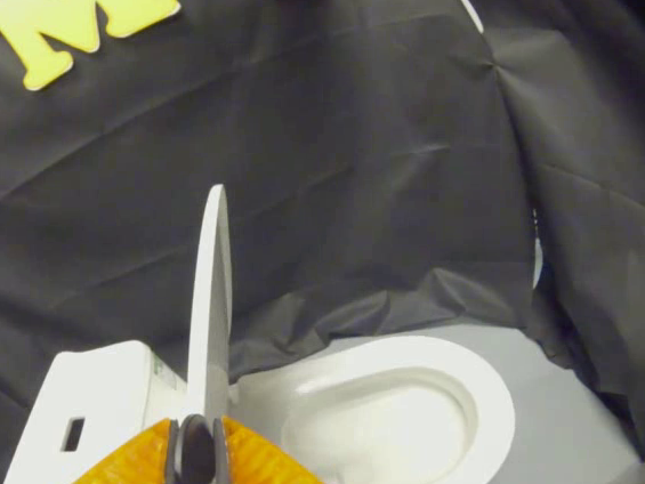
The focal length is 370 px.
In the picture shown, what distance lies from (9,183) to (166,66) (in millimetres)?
493

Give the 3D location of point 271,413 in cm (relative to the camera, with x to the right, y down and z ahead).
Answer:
(-5.9, 28.2, 47.5)

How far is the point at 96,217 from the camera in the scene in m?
0.761

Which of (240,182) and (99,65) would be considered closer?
(99,65)

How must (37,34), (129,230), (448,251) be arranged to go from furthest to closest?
(448,251)
(129,230)
(37,34)

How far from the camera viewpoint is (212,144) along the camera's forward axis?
766mm

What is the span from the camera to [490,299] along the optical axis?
40.27 inches

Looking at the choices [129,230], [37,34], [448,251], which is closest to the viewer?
[37,34]

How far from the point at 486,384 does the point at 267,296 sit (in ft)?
2.430

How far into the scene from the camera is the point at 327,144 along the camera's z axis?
2.787 ft

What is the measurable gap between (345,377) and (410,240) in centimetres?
62.4

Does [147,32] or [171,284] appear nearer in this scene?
[147,32]

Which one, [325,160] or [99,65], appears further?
[325,160]

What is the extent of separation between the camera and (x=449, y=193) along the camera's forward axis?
0.926 metres

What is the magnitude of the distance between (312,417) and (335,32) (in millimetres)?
854

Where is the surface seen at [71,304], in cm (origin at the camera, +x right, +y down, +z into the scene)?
(-71.3, 20.1, 86.5)

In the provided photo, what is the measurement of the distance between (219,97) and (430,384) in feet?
2.376

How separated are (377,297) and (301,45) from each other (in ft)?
2.771

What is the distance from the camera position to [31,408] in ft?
2.986

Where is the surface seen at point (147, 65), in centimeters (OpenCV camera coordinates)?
(-32.1, -43.7, 62.2)

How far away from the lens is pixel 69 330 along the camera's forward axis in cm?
91.0

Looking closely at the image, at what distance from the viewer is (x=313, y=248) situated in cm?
99.9

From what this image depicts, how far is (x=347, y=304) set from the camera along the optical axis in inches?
45.40
